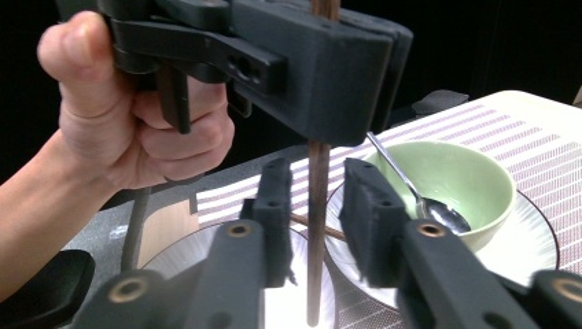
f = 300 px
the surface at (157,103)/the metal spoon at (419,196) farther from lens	the metal spoon at (419,196)
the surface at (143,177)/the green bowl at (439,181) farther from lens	the green bowl at (439,181)
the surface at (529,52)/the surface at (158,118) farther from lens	the surface at (529,52)
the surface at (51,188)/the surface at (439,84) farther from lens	the surface at (439,84)
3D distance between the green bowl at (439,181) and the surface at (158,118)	0.254 m
